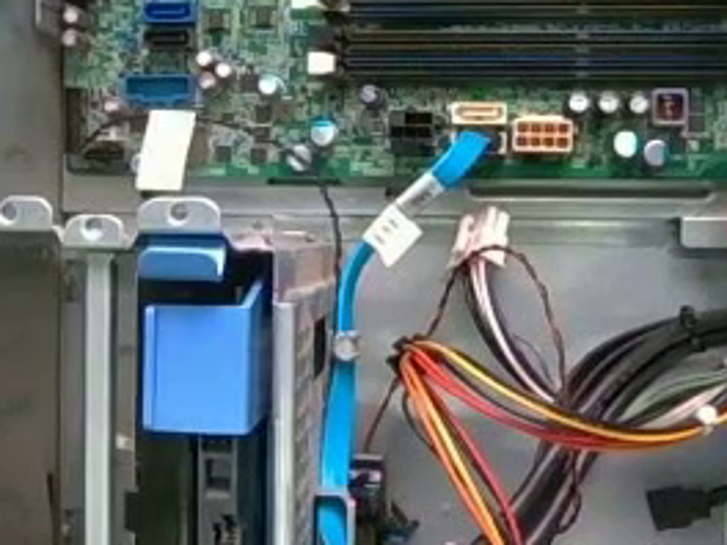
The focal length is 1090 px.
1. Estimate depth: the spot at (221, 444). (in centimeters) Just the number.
22.6
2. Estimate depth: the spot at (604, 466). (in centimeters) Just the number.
36.8
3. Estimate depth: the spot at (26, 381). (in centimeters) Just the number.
34.6
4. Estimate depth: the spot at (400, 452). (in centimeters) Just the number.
37.0
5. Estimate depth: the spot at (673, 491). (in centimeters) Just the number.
36.3
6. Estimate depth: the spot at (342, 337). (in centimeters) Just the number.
29.9
